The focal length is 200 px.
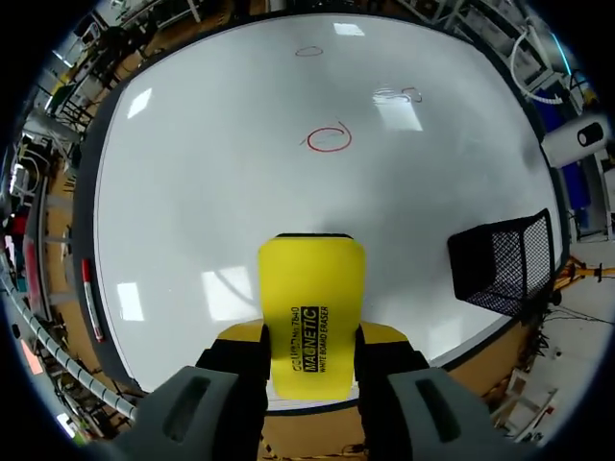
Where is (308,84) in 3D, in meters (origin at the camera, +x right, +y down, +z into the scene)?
(-0.004, -0.177, 0.189)

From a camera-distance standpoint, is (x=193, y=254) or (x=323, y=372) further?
(x=193, y=254)

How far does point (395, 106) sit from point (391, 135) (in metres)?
0.048

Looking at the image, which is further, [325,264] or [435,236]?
[435,236]

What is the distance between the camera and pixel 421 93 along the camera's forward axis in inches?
7.51

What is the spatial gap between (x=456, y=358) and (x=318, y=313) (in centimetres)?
22.6

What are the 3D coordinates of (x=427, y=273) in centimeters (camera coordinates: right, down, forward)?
(11.3, 3.7, 17.5)

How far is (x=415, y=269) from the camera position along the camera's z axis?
0.574 feet

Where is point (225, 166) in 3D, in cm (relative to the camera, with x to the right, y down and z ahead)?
(-8.7, -6.8, 18.1)

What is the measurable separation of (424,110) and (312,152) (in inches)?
6.20

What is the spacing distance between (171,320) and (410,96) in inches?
15.31

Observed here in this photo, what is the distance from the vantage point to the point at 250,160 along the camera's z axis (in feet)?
0.595

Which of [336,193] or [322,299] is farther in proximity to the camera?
[336,193]

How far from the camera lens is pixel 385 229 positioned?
178 mm

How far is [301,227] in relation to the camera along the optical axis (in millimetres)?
177

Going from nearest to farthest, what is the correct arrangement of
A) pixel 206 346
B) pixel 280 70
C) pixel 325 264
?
pixel 325 264
pixel 206 346
pixel 280 70

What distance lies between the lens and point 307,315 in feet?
0.289

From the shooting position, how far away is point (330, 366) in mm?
89

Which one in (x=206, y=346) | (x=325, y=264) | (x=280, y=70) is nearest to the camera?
(x=325, y=264)

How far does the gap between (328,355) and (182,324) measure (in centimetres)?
17.2

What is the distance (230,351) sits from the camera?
70mm

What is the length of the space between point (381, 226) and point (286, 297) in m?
0.122

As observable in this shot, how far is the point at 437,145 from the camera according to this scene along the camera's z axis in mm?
185
